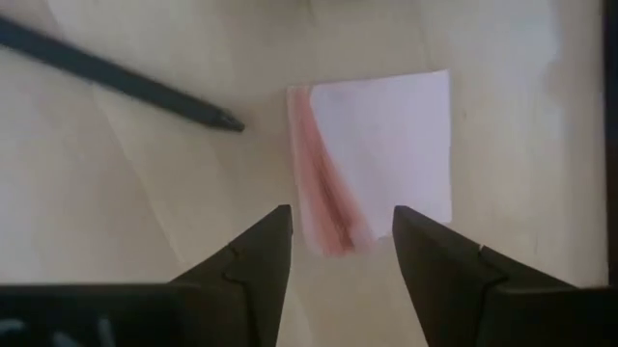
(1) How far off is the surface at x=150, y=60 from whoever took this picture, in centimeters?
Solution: It's about 11.9 cm away.
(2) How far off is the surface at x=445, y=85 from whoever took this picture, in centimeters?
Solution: It's about 14.8 cm away.
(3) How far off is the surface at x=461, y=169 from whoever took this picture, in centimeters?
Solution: It's about 16.0 cm away.
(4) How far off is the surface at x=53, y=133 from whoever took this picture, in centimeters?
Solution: It's about 11.7 cm away.
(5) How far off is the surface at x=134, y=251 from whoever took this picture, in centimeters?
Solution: It's about 13.4 cm away.
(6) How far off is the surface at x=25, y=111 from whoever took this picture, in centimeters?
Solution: It's about 11.4 cm away.
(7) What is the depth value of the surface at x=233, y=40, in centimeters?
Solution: 12.3 cm, roughly.
